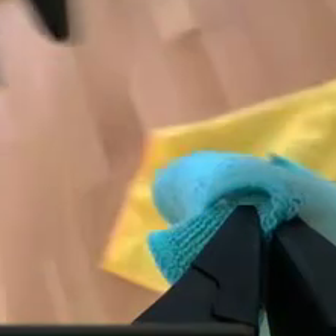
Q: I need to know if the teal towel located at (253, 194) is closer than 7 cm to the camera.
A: No.
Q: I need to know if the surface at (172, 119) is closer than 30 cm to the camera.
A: No.
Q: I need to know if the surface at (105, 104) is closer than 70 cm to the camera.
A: Yes.
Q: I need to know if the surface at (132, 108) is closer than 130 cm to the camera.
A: Yes.
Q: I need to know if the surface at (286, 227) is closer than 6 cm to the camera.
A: No.
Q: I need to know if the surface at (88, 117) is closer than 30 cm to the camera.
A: No.
